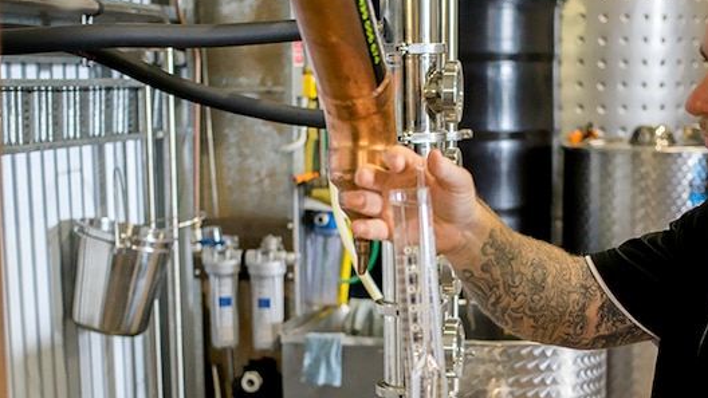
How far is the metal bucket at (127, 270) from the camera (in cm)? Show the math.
Edges: (112, 219), (112, 336)
Physical size ≈ 28.8 cm
Size in the image = 336 − 219 = 117 px
Focal length ≈ 1080 px
Distance from the camera = focal length × physical size ÷ size in the image = 1080 × 28.8 ÷ 117 = 265.8 cm
